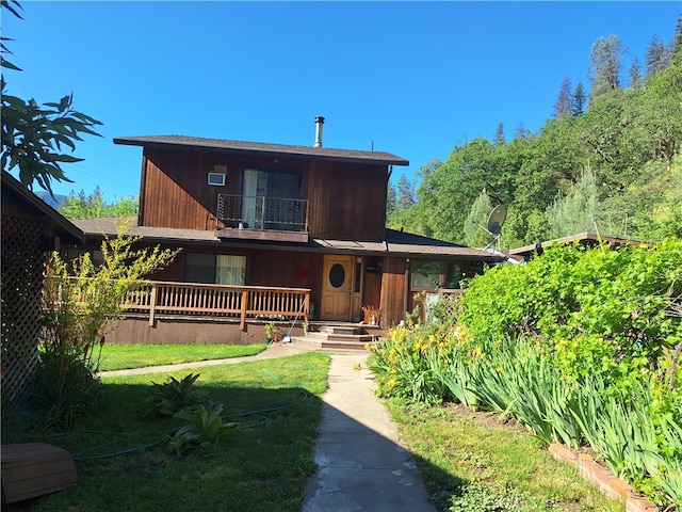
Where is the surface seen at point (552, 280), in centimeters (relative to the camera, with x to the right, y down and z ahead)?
(269, 31, 539)

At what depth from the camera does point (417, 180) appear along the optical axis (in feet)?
210

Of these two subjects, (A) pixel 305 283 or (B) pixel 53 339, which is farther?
(A) pixel 305 283

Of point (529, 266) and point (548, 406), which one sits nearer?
point (548, 406)

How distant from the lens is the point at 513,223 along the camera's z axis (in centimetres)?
3484

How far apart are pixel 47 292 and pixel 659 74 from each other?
57.1 meters

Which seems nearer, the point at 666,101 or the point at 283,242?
the point at 283,242

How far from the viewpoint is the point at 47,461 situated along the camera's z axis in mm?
3451

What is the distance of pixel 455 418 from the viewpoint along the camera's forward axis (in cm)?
542

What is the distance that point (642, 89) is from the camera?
4750 centimetres

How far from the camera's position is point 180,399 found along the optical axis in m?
5.57

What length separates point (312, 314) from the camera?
14.8 metres

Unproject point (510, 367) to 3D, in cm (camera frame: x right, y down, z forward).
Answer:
(212, 139, 529)

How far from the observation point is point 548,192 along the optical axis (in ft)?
134

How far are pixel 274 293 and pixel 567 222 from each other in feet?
76.5

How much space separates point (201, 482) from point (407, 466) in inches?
75.8

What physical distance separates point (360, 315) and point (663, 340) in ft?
38.3

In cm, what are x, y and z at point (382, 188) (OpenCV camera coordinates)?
(151, -248, 1554)

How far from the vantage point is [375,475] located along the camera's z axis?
13.0ft

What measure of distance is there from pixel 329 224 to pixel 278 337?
4600 millimetres

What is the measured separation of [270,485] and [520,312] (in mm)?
4107

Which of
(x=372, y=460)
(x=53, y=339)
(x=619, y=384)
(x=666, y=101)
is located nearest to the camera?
(x=619, y=384)

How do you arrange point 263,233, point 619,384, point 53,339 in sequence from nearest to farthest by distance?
point 619,384 < point 53,339 < point 263,233
